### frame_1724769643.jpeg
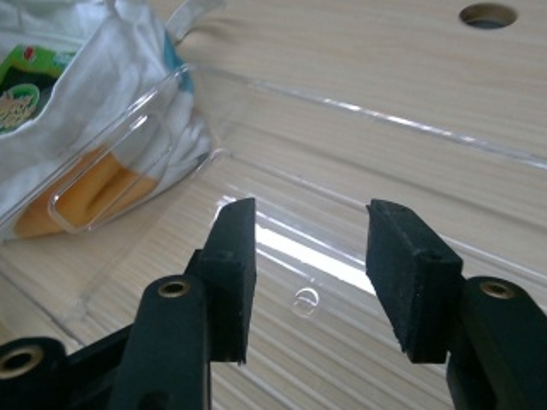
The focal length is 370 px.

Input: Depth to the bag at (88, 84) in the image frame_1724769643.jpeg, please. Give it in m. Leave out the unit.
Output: 0.207
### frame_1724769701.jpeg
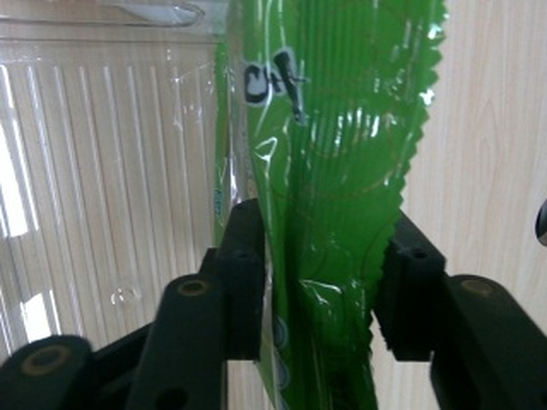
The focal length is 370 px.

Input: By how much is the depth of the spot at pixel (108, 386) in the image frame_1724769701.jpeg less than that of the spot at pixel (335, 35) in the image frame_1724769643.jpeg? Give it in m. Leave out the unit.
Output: 0.305
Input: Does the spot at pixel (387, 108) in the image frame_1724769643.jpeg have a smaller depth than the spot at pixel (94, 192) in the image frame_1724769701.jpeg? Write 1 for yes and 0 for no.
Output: 0
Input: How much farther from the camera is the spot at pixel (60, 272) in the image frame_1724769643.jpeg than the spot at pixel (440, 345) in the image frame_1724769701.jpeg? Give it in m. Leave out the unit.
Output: 0.181
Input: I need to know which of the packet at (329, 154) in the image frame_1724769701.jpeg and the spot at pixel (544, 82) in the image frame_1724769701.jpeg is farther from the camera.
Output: spot at pixel (544, 82) in the image frame_1724769701.jpeg
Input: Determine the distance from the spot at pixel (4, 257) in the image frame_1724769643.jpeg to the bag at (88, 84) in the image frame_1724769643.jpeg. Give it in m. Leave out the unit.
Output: 0.154
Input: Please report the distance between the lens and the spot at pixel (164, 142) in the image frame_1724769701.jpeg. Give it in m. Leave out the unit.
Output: 0.189
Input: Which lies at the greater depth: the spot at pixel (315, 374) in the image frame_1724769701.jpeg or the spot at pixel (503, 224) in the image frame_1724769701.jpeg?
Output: spot at pixel (503, 224) in the image frame_1724769701.jpeg
